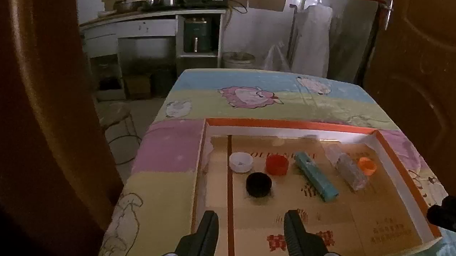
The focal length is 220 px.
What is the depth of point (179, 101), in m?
0.421
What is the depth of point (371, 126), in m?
0.430
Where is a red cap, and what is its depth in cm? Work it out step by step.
Position in the image: (277, 164)
Endpoints: (265, 164), (288, 165)
Apparent size = sqrt((288 - 265)^2 + (165 - 164)^2) = 23 px
Actual size ≈ 3.0 cm
Depth = focal length * actual size / apparent size = 220 * 3.0 / 23 = 28.7 cm
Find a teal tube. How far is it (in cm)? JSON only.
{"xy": [315, 180], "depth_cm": 26.9}
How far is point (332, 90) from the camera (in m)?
0.545
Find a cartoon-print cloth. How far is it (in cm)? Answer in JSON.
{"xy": [169, 192], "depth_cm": 24.9}
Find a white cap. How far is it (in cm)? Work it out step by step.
Position in the image: (241, 162)
Endpoints: (229, 162), (252, 162)
Apparent size = 252 - 229 = 23 px
Actual size ≈ 3.0 cm
Depth = focal length * actual size / apparent size = 220 * 3.0 / 23 = 28.7 cm
